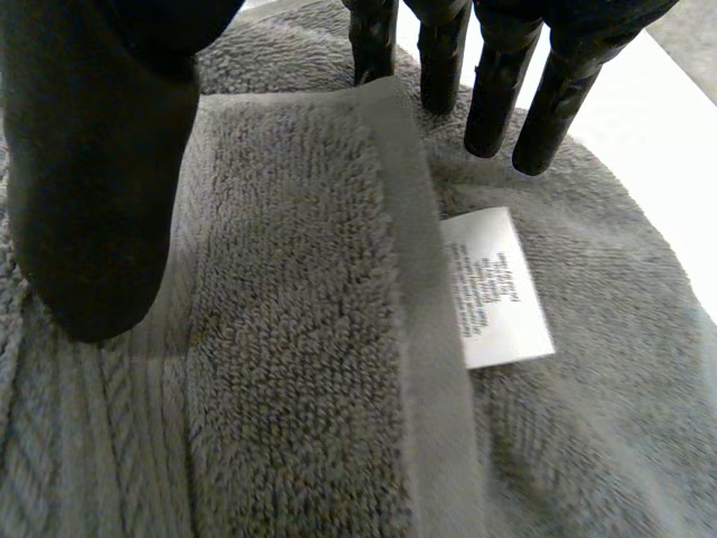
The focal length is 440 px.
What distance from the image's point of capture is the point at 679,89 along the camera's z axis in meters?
0.515
